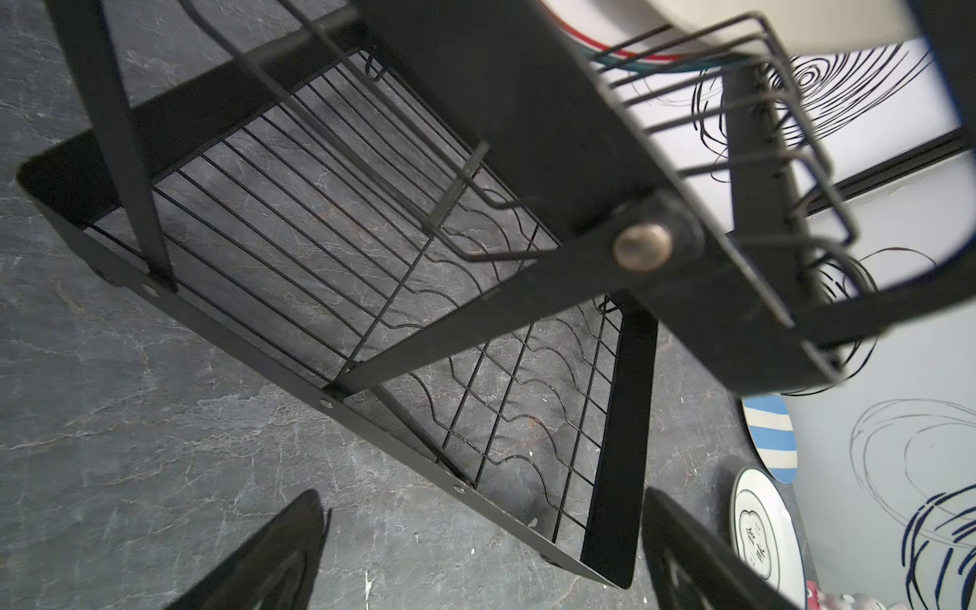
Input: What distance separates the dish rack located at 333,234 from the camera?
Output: About 27.6 centimeters.
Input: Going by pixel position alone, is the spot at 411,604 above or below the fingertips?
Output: Below.
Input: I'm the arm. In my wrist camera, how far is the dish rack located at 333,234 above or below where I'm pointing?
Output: Up 1.5 centimeters.
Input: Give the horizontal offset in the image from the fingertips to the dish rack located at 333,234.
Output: Left 11.9 centimeters.
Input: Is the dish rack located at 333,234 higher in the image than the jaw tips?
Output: Yes.
